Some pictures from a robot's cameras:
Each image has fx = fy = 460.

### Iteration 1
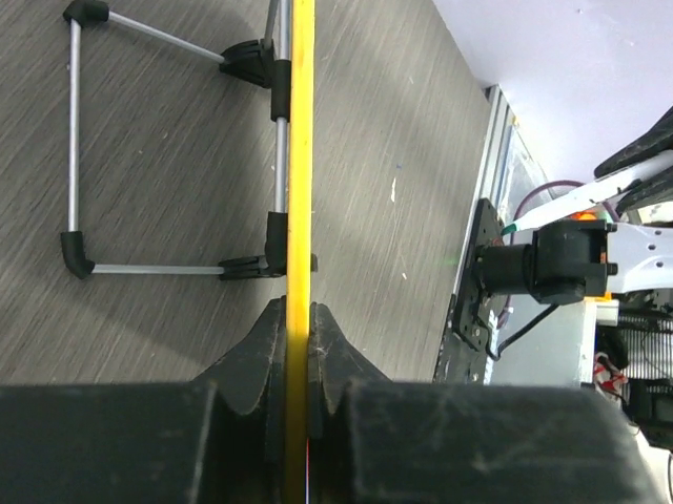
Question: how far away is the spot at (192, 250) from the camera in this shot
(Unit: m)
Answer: 0.290m.

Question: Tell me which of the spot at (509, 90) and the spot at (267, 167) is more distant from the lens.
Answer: The spot at (509, 90).


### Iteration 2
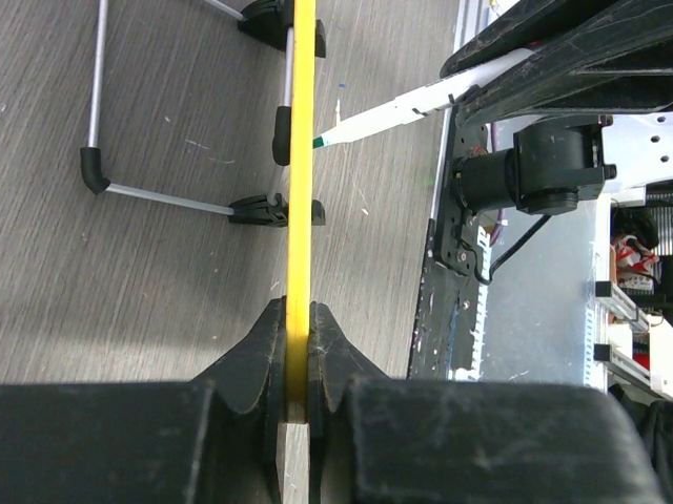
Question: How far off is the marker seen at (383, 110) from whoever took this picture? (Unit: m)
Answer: 0.158m.


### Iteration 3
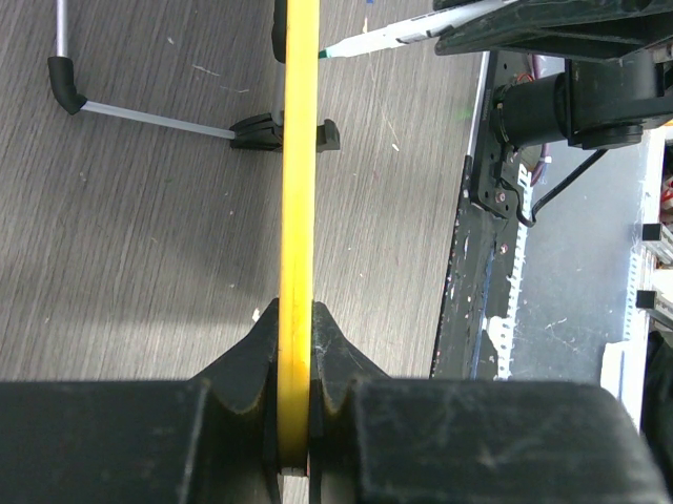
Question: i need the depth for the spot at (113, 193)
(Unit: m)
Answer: 0.228m.


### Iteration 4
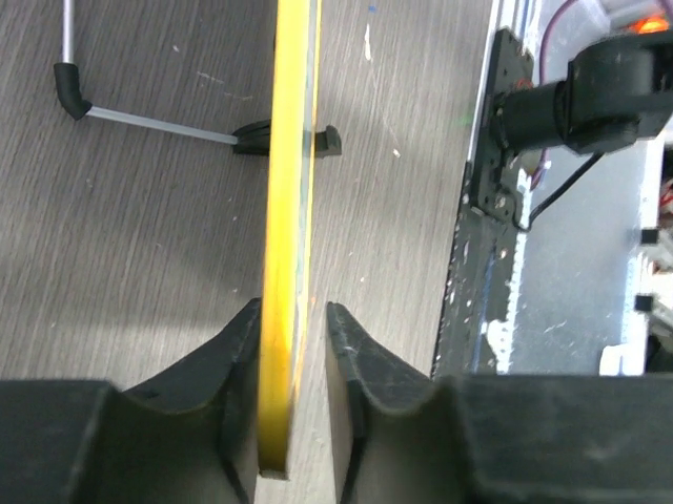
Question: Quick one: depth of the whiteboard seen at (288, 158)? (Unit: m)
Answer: 0.083m.

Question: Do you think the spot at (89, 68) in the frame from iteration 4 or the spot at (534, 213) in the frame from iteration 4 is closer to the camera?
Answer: The spot at (89, 68) in the frame from iteration 4.


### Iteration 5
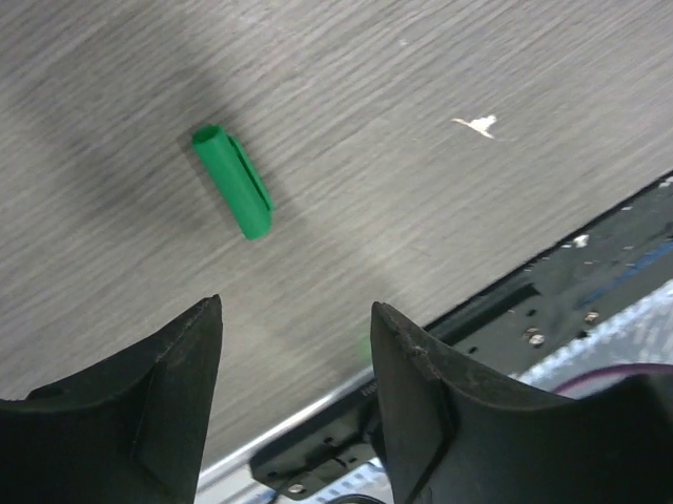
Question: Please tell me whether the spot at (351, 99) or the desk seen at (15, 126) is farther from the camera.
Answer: The spot at (351, 99).

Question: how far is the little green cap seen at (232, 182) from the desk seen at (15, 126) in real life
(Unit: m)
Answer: 0.065m.

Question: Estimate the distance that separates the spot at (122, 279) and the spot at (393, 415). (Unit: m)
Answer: 0.113m.


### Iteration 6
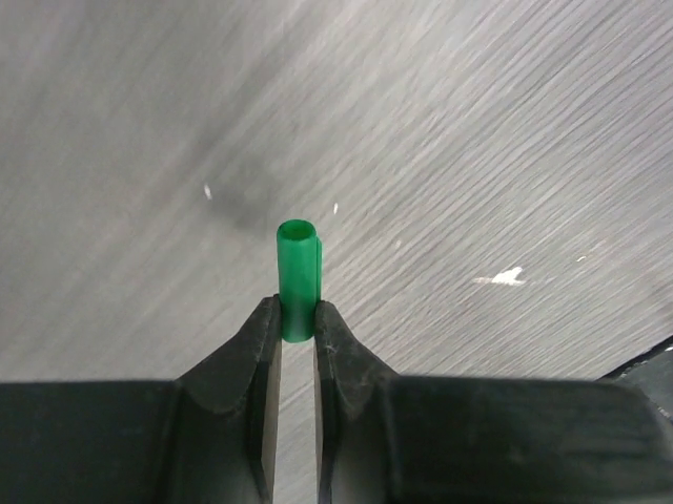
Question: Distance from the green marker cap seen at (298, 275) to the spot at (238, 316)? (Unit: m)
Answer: 0.072m.

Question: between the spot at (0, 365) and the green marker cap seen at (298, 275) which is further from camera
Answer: The spot at (0, 365).

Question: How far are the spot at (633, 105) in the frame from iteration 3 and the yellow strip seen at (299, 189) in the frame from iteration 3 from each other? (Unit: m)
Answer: 0.383m.

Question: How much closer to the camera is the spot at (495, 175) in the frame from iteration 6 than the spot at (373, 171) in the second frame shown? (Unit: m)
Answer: 0.263m.

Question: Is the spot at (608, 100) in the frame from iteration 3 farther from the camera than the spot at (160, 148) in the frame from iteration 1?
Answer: Yes.

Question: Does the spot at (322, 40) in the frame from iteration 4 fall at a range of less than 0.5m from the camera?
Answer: Yes.

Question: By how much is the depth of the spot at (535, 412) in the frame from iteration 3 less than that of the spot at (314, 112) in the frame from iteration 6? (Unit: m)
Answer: 0.113m.

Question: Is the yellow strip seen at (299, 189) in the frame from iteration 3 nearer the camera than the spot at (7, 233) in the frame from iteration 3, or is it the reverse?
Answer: The yellow strip seen at (299, 189) in the frame from iteration 3.

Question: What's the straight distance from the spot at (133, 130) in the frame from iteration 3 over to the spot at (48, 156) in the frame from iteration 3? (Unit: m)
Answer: 0.044m.

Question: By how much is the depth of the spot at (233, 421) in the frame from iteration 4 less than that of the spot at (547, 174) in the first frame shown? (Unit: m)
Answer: 0.778m.

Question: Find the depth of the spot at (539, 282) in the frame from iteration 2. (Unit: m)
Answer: 0.684m.

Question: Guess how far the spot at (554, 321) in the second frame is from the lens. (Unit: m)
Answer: 0.713m.

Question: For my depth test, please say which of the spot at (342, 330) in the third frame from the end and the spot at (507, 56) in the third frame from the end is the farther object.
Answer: The spot at (507, 56) in the third frame from the end.

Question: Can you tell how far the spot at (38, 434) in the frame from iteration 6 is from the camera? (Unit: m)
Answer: 0.030m.

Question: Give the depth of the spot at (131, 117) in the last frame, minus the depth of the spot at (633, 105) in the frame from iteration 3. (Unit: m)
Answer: -0.230m.

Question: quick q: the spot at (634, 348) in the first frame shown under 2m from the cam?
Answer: No.

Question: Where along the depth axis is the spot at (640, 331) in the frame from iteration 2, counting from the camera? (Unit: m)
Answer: 0.998m.

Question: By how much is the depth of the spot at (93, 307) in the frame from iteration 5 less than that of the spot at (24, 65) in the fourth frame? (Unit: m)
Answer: 0.033m.

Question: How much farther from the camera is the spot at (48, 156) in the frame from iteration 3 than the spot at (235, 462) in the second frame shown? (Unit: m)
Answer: 0.161m.

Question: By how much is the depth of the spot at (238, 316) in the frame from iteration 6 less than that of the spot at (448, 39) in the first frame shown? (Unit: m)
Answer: 0.426m.

